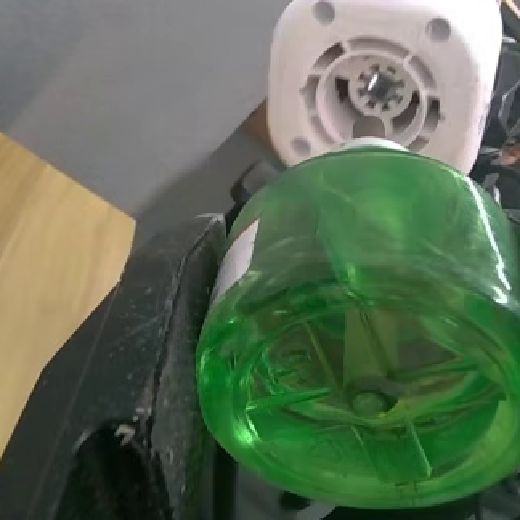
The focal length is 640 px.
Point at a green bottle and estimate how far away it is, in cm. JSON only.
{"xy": [379, 373], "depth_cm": 7.4}
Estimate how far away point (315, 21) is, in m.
0.138
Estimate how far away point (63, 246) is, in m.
0.530
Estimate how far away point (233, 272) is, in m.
0.077
